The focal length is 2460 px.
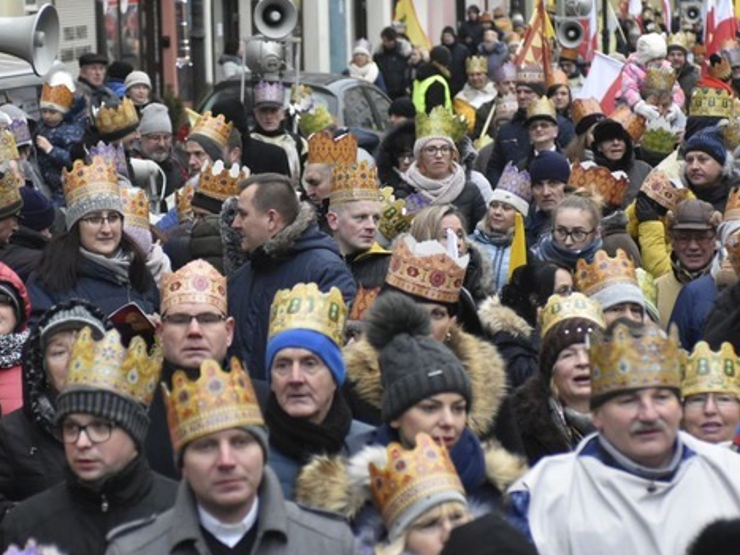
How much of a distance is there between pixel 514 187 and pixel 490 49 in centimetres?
1802

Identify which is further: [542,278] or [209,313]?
[542,278]

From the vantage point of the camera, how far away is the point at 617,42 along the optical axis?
3881 cm

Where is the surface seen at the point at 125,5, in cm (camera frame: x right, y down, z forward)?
(-300, -334, 3024)

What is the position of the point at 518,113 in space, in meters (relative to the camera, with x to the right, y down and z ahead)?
(0.97, -1.06, 16.02)

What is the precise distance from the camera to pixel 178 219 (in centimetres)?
1205

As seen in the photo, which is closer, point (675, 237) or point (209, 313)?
point (209, 313)

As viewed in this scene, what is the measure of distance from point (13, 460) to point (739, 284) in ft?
10.3

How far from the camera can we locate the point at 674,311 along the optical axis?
31.8 feet

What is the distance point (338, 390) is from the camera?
696cm

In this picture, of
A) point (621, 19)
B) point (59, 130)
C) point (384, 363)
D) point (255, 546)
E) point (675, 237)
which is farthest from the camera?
point (621, 19)

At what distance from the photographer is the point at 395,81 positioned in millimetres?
28467

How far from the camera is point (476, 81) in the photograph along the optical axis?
891 inches

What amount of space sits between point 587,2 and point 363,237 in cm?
1918

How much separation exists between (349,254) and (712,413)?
9.74 ft

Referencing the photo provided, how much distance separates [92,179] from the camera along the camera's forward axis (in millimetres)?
9565

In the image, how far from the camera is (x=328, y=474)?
20.0 feet

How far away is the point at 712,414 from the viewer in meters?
7.24

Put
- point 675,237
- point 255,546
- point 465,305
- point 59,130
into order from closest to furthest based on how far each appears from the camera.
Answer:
point 255,546 → point 465,305 → point 675,237 → point 59,130

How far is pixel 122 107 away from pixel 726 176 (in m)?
4.37

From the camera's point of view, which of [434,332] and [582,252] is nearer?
[434,332]

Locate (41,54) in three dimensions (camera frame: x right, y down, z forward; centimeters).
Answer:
(-165, -112, 1234)

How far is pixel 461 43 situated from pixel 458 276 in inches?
941
